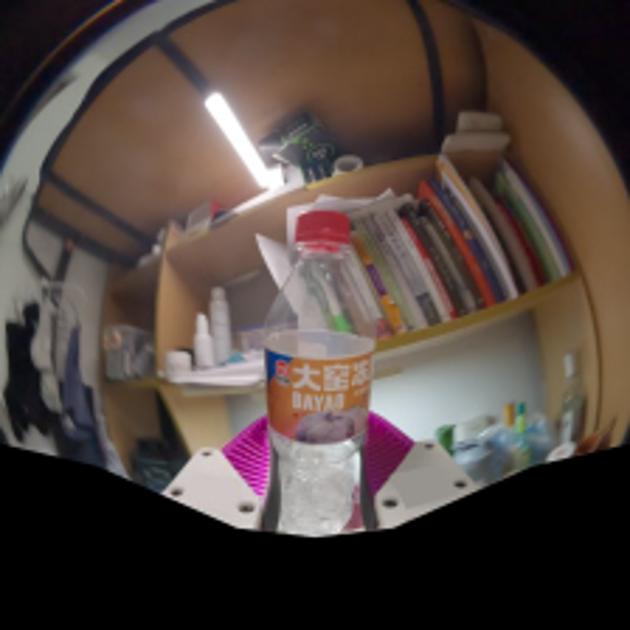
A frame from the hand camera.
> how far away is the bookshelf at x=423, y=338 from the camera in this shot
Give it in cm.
36
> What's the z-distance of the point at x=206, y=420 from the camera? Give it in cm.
61
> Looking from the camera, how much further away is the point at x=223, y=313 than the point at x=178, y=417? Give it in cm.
14
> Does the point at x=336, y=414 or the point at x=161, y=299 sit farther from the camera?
point at x=161, y=299
